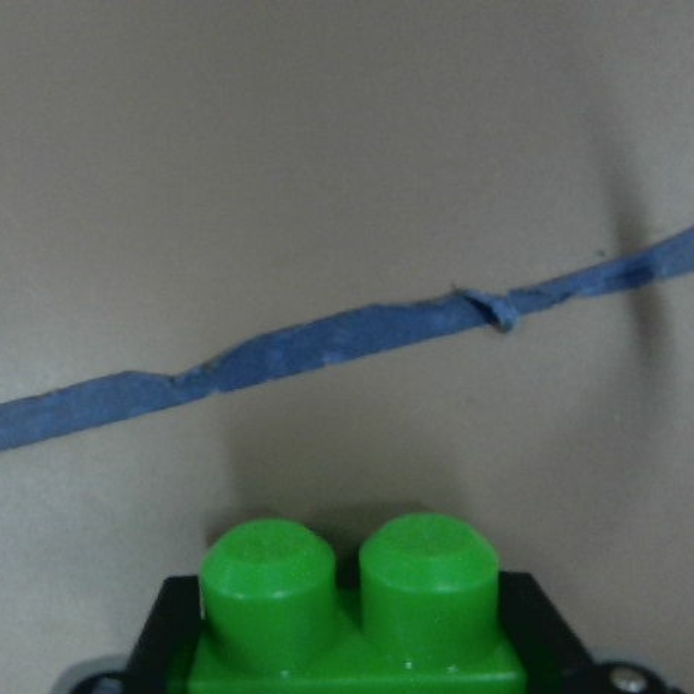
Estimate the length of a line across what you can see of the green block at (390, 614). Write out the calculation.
Physical span ≈ 5.4 cm
Edges: (204, 614), (495, 614)
Apparent span = 495 - 204 = 291 px
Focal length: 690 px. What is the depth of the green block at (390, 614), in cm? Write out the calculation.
Depth = focal length · physical span / apparent span = 690 · 5.4 / 291 = 12.8 cm
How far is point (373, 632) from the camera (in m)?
0.129
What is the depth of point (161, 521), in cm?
15.5
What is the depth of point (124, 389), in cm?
14.8
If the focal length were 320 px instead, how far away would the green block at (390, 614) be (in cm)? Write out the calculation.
Depth = focal length · physical span / apparent span = 320 · 5.4 / 291 = 5.9 cm
